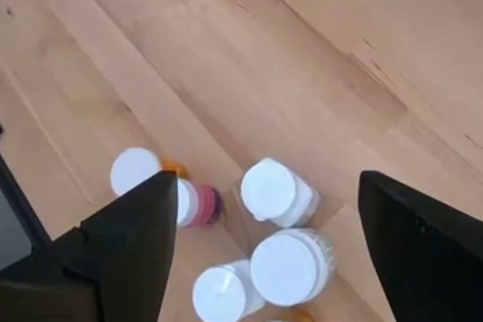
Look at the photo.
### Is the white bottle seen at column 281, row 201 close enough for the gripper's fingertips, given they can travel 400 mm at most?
yep

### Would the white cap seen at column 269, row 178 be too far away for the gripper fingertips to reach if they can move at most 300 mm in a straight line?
nope

